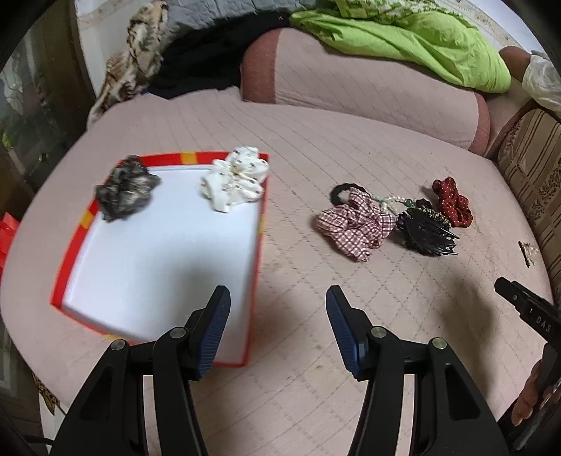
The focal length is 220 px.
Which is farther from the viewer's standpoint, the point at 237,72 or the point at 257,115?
the point at 237,72

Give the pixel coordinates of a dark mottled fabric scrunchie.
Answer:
(125,188)

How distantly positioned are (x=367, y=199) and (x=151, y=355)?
0.259m

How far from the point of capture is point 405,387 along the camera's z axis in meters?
0.150

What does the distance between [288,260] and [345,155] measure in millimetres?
225

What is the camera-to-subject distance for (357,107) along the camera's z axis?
46.5 cm

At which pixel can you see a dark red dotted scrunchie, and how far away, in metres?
(452, 202), 0.271 metres

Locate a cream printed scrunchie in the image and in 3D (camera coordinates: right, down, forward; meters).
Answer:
[237,182], at (-0.050, -0.061, 0.247)

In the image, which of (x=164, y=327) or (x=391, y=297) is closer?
(x=164, y=327)

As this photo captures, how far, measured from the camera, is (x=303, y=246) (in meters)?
0.244

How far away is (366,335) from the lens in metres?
0.073

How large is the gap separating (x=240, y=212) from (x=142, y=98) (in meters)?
0.617

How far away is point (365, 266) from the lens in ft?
0.767

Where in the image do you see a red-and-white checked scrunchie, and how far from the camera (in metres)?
(354,223), 0.232 metres

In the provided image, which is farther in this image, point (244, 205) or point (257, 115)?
point (257, 115)

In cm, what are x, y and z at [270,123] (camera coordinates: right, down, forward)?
(-1.7, -22.7, 40.0)

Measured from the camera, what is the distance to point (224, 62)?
1.496ft

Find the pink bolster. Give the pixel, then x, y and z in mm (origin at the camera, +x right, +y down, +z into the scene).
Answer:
(368, 91), at (226, -362, 424)

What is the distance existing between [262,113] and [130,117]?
0.381 m

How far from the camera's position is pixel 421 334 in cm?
18.4

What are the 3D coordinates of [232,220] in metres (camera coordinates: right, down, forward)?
(-0.056, -0.016, 0.253)

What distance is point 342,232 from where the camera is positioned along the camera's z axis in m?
0.230

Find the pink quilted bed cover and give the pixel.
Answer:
(316, 298)
